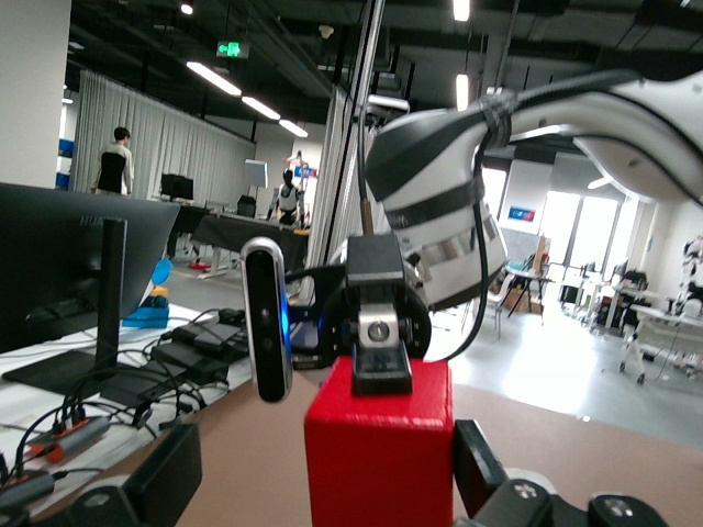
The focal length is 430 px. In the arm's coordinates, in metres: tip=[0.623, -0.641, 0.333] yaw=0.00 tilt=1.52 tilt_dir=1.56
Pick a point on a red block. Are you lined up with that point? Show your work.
Red block: pixel (379, 450)
Spot straight below the gripper: (328, 429)
Error right in the picture ≈ 0.018 m
Error up in the picture ≈ -0.015 m
Picture right, in the arm's axes = (cos(yaw), sin(yaw)) = (cos(0.00), sin(0.00)) = (1.000, 0.000)
Picture up, in the arm's axes = (-sin(yaw), cos(yaw)) = (0.000, 1.000)
Move = error right × picture right + error up × picture up = 0.018 × (1.000, 0.000) + (-0.015) × (0.000, 1.000) = (0.018, -0.015) m
Target = tip + move = (0.623, -0.641) + (0.018, -0.015) = (0.641, -0.656) m
Distance to move = √(0.018² + (-0.015)²) = 0.023 m
Lined up (within 0.02 m)? 0.023 ≥ 0.02, so no
